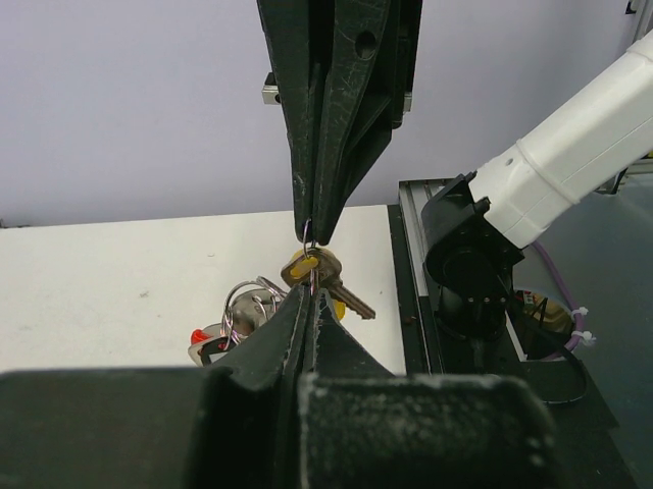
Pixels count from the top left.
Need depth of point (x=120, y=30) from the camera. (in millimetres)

Close to 543 millimetres.

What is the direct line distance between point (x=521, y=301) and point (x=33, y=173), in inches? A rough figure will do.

The distance is about 31 inches.

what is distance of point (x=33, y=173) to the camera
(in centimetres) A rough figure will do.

It's about 69 centimetres away.

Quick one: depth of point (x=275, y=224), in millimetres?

It's roughly 607 millimetres from the lens.

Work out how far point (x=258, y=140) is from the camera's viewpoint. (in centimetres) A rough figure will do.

62 centimetres, roughly.

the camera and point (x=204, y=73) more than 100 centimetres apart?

nope

